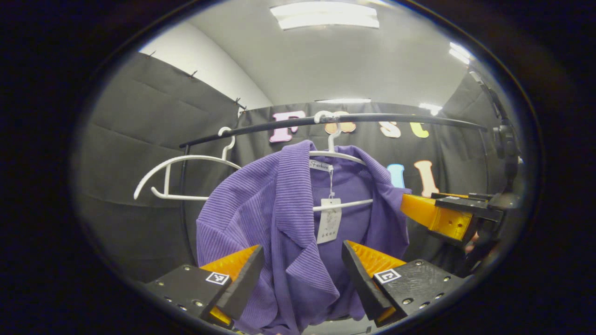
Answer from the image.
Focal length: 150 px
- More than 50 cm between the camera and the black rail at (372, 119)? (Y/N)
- N.
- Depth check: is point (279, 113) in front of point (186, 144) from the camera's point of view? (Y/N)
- N.
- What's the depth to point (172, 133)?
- Around 76 cm.
